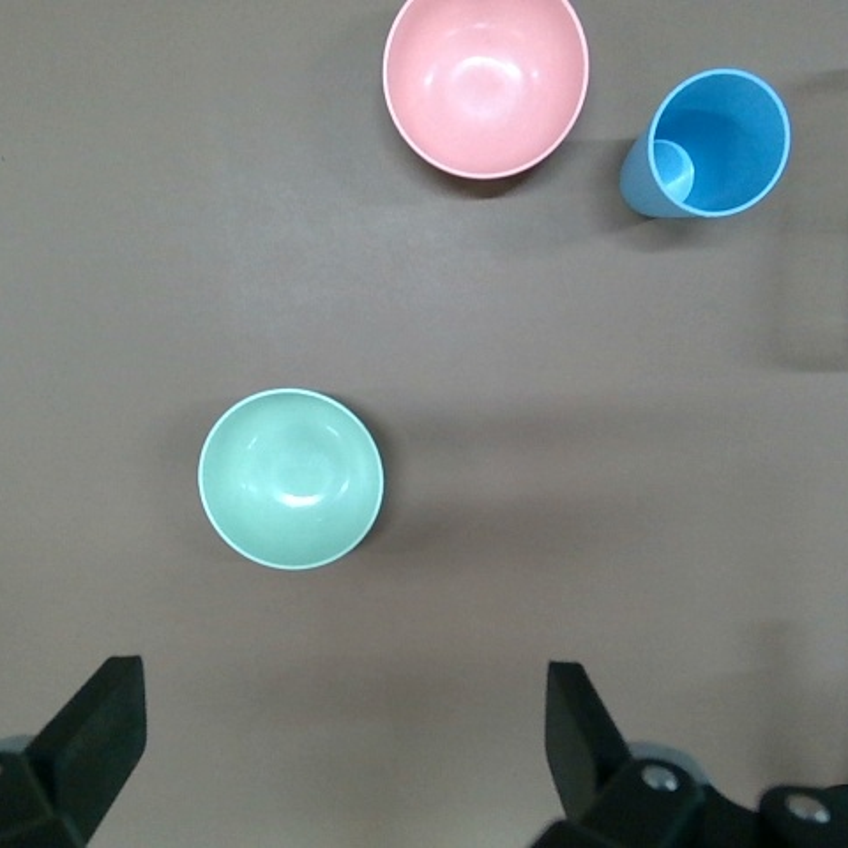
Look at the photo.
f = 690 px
How wide is the green bowl located at (x=292, y=476) from the gripper's point of view (centimeters)?
Answer:
13.5 cm
